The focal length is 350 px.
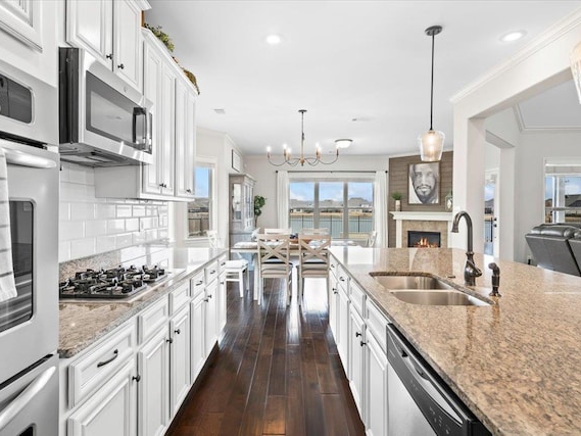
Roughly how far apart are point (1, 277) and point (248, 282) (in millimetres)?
5148

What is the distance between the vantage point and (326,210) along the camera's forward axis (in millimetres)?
8655

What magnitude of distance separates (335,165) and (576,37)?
590 cm

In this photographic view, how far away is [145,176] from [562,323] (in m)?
2.13

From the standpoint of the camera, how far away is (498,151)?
6.39 m

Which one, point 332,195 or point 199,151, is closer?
point 199,151

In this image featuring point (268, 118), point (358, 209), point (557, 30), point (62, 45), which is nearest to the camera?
point (62, 45)

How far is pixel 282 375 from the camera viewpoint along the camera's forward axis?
2640 millimetres

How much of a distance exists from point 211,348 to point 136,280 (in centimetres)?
128

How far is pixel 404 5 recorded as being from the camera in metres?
2.42

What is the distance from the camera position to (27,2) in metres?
0.84

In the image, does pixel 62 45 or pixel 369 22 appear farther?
pixel 369 22

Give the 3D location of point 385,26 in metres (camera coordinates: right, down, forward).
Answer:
(0.72, -1.45, 2.69)

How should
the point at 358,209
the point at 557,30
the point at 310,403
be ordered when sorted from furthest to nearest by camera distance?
the point at 358,209 > the point at 557,30 > the point at 310,403

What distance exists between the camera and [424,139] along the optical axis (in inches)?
117

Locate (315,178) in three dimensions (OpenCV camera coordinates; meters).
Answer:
(0.59, -0.96, 8.55)

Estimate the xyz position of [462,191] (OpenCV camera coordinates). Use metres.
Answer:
(2.08, -0.32, 4.34)

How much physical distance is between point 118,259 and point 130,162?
2.28 feet

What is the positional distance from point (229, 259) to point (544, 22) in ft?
18.5

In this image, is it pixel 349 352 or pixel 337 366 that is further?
pixel 337 366

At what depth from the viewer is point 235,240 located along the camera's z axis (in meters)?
6.57

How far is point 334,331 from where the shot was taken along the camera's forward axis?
3.08 m

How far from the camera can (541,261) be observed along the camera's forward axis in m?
4.68
